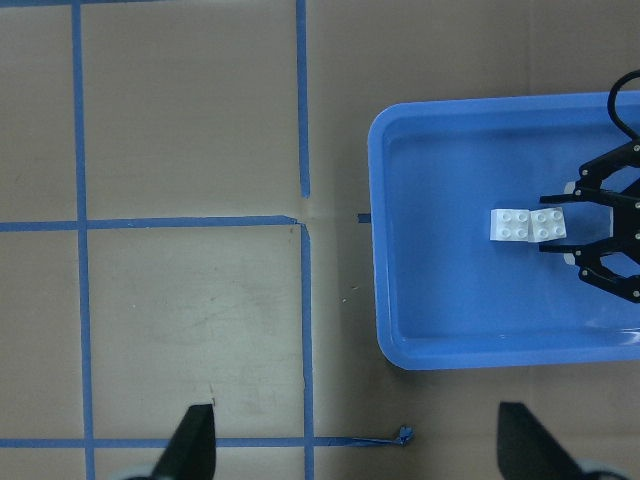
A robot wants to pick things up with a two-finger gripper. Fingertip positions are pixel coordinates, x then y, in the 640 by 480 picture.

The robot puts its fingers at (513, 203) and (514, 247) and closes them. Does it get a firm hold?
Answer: Yes

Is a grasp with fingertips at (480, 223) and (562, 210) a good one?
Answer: No

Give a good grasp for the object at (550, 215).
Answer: [[523, 199], [524, 251]]

